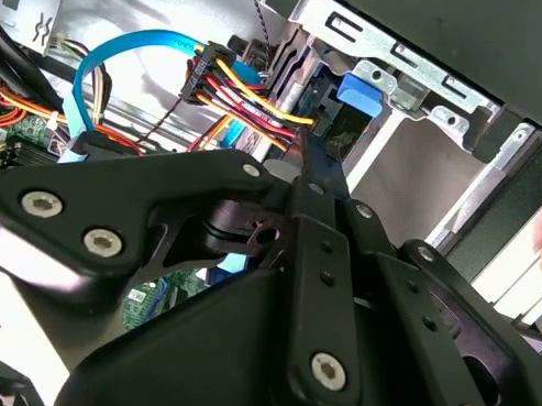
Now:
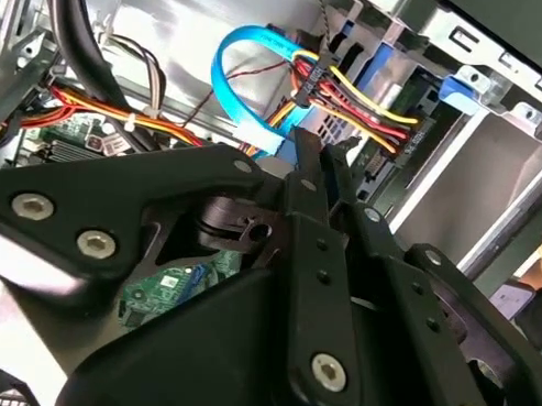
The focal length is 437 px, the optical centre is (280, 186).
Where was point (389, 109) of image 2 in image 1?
[290, 110]
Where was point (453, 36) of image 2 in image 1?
[331, 24]
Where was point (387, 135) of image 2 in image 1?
[283, 137]
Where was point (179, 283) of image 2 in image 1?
[147, 298]
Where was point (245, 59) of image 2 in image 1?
hidden
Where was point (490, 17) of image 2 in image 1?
[368, 1]
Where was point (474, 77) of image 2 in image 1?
[376, 74]
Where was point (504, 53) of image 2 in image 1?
[396, 44]
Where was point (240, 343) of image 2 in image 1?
on the gripper
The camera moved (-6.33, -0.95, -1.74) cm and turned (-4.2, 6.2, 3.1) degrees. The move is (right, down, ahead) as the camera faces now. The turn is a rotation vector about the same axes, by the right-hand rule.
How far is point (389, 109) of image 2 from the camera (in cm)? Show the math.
In image 1: (290, 110)
Lens distortion: small
With the camera's turn undone = (290, 110) rotated by (4.2, -6.2, -3.1) degrees = (237, 77)
Parallax in x = 237 - 389 = -152 px
Pixels from centre = 237 - 280 = -43 px
Depth = (focal length × move right - pixels from centre × move ahead) / parallax = (437 × (-6.33) - (-43) × (-1.74)) / (-152) = (-2766.21 - 74.82) / (-152) = -2841.03 / (-152) = 18.7 cm
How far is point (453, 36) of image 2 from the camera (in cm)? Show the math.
In image 1: (331, 24)
Lens distortion: small
With the camera's turn undone = (331, 24) rotated by (4.2, -6.2, -3.1) degrees = (274, -14)
Parallax in x = 274 - 453 = -179 px
Pixels from centre = 274 - 280 = -6 px
Depth = (focal length × move right - pixels from centre × move ahead) / parallax = (437 × (-6.33) - (-6) × (-1.74)) / (-179) = (-2766.21 - 10.44) / (-179) = -2776.65 / (-179) = 15.5 cm
